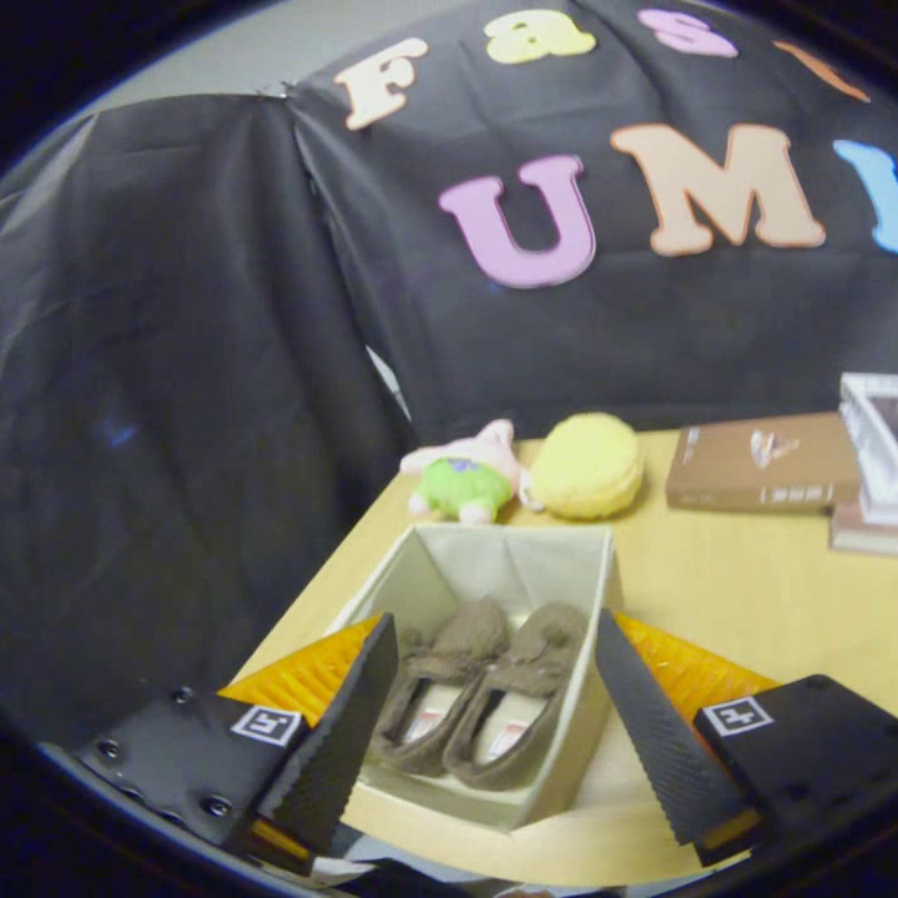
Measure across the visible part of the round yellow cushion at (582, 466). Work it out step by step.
Actual span ≈ 15.8 cm
Opposite edges: (531, 466), (642, 466)
Span in the image = 642 - 531 = 111 px
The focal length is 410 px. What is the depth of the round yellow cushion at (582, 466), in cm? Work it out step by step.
Distance = focal length · actual span / span in the image = 410 · 15.8 / 111 = 58.4 cm
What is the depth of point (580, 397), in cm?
92.2
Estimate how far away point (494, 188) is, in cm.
68.2
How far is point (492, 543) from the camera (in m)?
0.371
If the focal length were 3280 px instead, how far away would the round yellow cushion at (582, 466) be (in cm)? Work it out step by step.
Distance = focal length · actual span / span in the image = 3280 · 15.8 / 111 = 466.9 cm
